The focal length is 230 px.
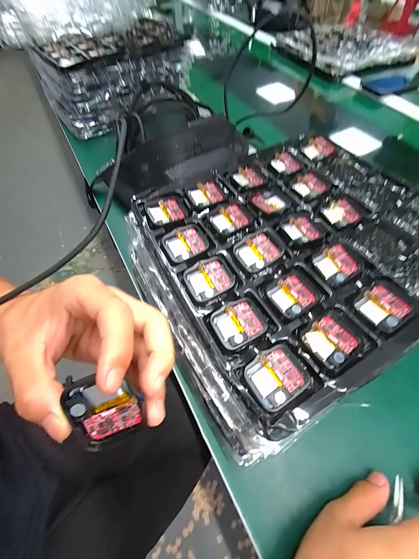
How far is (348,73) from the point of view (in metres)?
0.644

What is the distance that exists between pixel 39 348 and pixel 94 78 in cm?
53.7

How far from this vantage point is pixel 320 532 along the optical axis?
0.627 ft

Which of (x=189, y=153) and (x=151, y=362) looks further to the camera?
(x=189, y=153)

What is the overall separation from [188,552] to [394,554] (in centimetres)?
88.0

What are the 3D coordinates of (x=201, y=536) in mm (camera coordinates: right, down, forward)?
(-24, 818, 744)

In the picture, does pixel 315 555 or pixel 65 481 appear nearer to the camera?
pixel 315 555

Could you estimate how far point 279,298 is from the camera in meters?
0.211

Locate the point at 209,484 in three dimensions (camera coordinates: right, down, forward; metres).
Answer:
(0.001, 0.688, 0.783)

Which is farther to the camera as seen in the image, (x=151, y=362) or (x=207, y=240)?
(x=207, y=240)

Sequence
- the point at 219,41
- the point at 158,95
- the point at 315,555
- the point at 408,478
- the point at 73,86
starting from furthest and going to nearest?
the point at 219,41 → the point at 158,95 → the point at 73,86 → the point at 408,478 → the point at 315,555

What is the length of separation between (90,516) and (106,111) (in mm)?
696

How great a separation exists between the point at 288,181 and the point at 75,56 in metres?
0.490

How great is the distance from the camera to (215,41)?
1066 mm

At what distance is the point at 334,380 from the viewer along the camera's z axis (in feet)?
0.557

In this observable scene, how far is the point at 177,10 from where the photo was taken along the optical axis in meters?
1.116

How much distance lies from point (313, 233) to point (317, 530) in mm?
263

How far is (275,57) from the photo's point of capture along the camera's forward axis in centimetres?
78.2

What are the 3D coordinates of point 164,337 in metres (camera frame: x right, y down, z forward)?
(-0.029, 0.037, 0.150)

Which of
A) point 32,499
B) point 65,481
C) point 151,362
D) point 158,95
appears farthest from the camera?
point 158,95

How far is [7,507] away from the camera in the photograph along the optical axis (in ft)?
0.925

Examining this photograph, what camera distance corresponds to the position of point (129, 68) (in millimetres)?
467

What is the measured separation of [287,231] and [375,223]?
98 mm
